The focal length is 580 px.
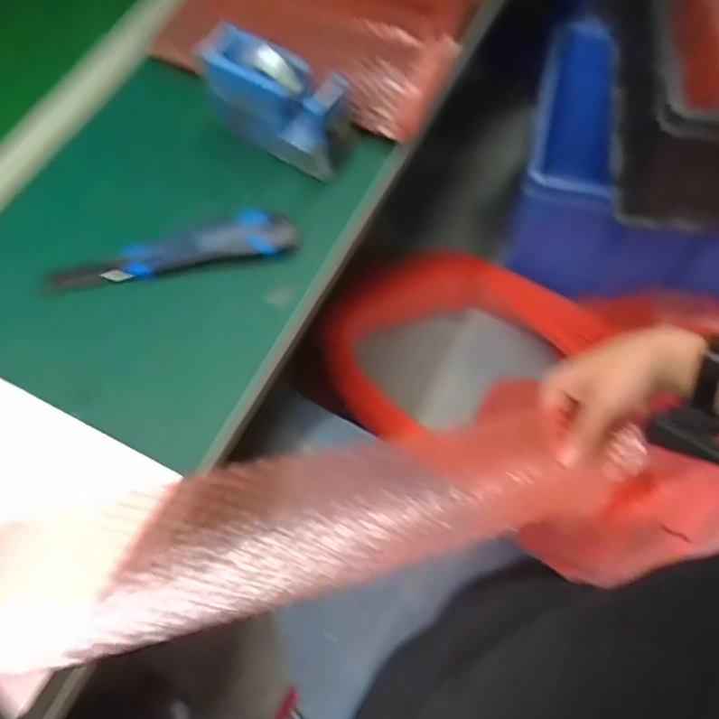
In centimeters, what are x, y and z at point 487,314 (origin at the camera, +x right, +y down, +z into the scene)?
(26.3, -9.2, 119.3)

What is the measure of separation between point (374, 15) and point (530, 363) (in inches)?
32.76

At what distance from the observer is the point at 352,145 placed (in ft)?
1.81

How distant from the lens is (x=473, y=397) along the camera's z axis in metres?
1.27

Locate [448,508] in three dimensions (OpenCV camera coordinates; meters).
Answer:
(0.065, 0.109, 0.426)

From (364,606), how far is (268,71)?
1.485 ft

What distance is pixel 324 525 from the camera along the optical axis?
403 millimetres

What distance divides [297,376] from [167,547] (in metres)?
0.75

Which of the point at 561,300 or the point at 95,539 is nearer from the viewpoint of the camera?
the point at 95,539

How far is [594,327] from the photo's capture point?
116.2 centimetres

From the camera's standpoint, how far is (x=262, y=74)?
48.1 centimetres

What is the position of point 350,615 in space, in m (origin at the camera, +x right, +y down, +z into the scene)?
(-0.007, 0.215, 0.486)

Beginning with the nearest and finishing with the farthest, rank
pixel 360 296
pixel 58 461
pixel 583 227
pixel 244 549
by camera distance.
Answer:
pixel 244 549 < pixel 58 461 < pixel 583 227 < pixel 360 296

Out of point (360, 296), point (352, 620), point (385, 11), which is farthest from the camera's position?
point (360, 296)

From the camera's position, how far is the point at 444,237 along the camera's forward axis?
156.3 cm

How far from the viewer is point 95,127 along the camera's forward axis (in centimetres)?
53.2

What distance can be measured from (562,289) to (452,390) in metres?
0.36

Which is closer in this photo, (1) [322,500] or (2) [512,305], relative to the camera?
(1) [322,500]

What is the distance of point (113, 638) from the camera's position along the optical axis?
339 millimetres

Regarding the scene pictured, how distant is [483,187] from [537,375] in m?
0.44

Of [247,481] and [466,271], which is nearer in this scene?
[247,481]

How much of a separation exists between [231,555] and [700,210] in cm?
88.9

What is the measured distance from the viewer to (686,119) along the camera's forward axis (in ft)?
2.48
